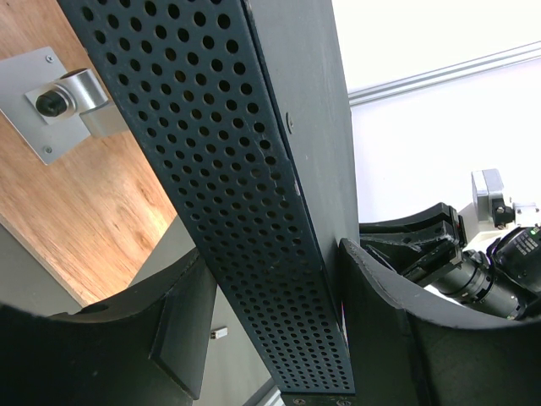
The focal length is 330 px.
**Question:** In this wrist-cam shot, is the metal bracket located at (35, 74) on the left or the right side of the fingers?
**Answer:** left

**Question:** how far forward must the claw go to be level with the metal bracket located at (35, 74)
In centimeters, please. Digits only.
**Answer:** 24.3

